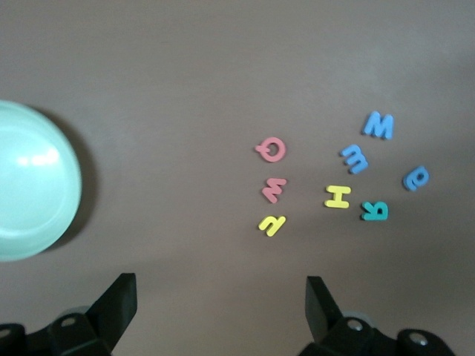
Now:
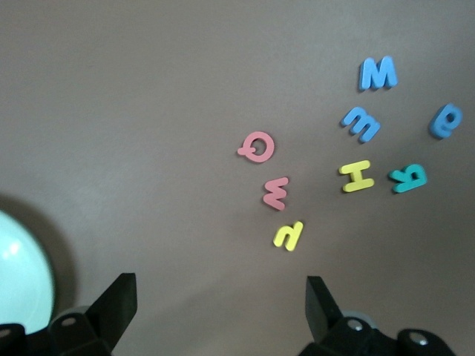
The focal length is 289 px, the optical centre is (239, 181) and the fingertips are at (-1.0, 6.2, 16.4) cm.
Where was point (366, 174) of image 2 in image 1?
[345, 198]
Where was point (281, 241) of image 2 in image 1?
[264, 227]
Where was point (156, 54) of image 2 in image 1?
[219, 51]
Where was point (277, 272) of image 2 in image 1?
[253, 250]
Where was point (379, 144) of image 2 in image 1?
[362, 179]
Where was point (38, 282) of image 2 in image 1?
[66, 194]
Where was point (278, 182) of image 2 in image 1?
[278, 181]
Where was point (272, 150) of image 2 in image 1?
[282, 155]
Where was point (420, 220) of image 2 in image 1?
[373, 246]
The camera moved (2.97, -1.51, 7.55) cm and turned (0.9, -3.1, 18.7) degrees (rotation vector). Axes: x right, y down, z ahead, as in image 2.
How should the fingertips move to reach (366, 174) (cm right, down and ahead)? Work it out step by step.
Match in image 1: (345, 198)
Lens distortion: small
Without the rotation = (345, 198) rotated by (-0.9, 3.1, -18.7) degrees = (363, 165)
Parallax in y = 165 - 174 = -9 px, too small to triangulate
Depth ≈ 31.9 cm
Right of the camera = (x - centre x) * depth / focal length = (366 - 239) * 31.9 / 289 = 14.0 cm
Down from the camera = (y - centre y) * depth / focal length = (174 - 181) * 31.9 / 289 = -0.8 cm
Offset = (right, down, depth) - fingertips = (14.0, -0.8, 31.9) - (-1.0, 6.2, 16.4) = (15.0, -7.0, 15.5) cm
Between the fingers? no
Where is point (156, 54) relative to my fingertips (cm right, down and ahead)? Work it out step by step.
Match in image 1: (219, 51)
Lens distortion: small
Without the rotation = (219, 51) rotated by (-0.9, 3.1, -18.7) degrees = (195, 68)
Parallax in x = 195 - 156 = 39 px
Pixels from centre = 195 - 239 = -44 px
Depth = (focal length * move right - pixels from centre * move ahead) / parallax = (289 * 2.97 - (-44) * 7.55) / 39 = (858.33 - (-332.2)) / 39 = 1190.53 / 39 = 30.5 cm
Right of the camera ≈ -8.9 cm
Down from the camera ≈ -13.5 cm
Offset = (right, down, depth) - fingertips = (-8.9, -13.5, 30.5) - (-1.0, 6.2, 16.4) = (-7.9, -19.7, 14.1) cm
Between the fingers? no
